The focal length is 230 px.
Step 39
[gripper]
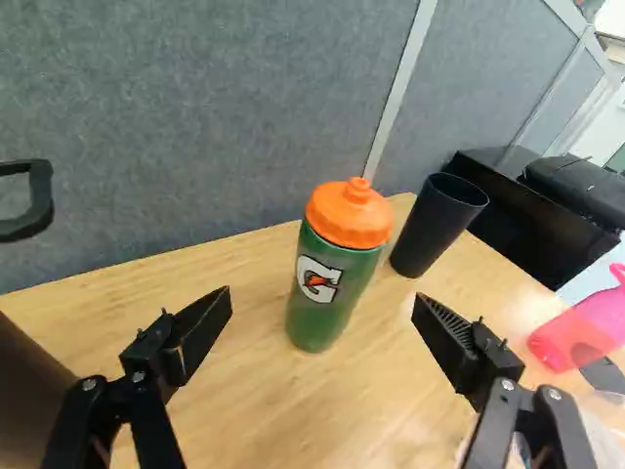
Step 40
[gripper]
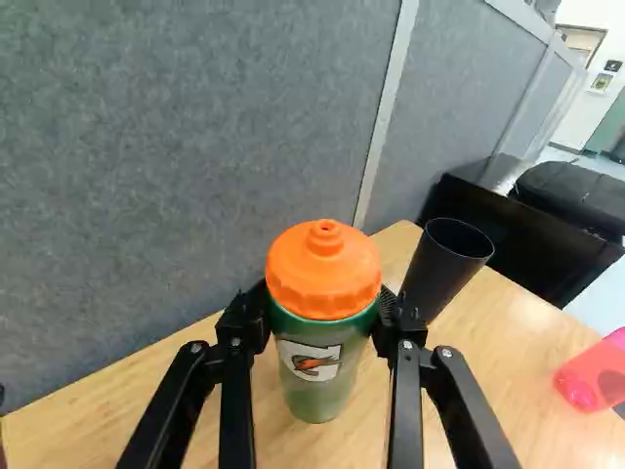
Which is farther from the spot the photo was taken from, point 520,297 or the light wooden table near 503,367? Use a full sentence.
Of the pair point 520,297 and the light wooden table near 503,367, the one farther out is point 520,297.
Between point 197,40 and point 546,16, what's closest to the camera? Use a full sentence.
Between point 197,40 and point 546,16, the one more in the foreground is point 197,40.
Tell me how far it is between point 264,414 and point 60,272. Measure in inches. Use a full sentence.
Measured point to point, point 264,414 and point 60,272 are 10.8 inches apart.
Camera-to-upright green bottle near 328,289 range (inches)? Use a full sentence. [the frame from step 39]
Measured from the camera, the upright green bottle near 328,289 is 7.9 inches away.
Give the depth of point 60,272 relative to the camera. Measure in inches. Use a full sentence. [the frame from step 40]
The camera is separated from point 60,272 by 9.3 inches.
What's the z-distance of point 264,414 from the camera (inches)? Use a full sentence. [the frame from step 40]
Measured from the camera, point 264,414 is 11.1 inches away.
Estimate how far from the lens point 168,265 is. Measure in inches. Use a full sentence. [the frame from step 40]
The depth of point 168,265 is 12.3 inches.
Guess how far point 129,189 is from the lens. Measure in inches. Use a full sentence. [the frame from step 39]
By my estimate, point 129,189 is 12.0 inches from the camera.
